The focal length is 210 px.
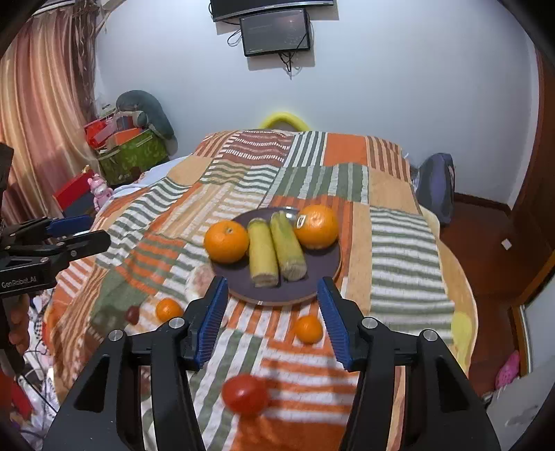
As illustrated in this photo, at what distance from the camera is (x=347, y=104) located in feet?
3.53

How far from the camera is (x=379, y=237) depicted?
0.32 meters

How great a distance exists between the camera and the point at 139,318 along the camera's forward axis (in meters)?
0.24

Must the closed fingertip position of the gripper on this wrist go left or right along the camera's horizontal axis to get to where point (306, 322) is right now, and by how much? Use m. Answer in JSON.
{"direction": "right", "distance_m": 0.038}

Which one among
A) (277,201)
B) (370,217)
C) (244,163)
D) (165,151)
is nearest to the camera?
(370,217)

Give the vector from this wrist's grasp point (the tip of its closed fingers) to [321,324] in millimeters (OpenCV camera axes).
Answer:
(56, 71, 96)

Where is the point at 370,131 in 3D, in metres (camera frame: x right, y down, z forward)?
(0.626, -0.620, 1.144)

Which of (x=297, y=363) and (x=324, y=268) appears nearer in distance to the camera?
(x=297, y=363)

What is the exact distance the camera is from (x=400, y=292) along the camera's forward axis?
9.59 inches

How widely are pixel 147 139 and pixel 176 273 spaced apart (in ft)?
4.96

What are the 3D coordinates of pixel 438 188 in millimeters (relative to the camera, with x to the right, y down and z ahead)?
(997, -249, 973)

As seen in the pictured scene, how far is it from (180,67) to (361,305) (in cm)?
167.8

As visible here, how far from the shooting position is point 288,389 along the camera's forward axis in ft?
0.59

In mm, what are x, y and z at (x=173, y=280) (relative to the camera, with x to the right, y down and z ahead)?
(-148, 76, 297)

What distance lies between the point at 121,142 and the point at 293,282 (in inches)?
60.42

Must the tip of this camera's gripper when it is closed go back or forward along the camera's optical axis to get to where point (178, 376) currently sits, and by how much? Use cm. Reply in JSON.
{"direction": "back", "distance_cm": 7.9}

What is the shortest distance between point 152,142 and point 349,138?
1.48 metres

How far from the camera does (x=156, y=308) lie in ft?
0.77

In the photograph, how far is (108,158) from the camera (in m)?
1.21

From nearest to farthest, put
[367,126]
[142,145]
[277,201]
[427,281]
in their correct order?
1. [427,281]
2. [277,201]
3. [367,126]
4. [142,145]

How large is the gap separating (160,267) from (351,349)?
32.5 centimetres

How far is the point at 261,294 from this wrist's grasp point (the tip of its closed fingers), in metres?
0.14

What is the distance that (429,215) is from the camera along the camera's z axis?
0.40 metres

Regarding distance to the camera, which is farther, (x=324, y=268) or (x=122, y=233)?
(x=122, y=233)

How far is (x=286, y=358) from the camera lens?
207 millimetres

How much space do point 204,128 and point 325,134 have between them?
1.15m

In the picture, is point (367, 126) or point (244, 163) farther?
point (367, 126)
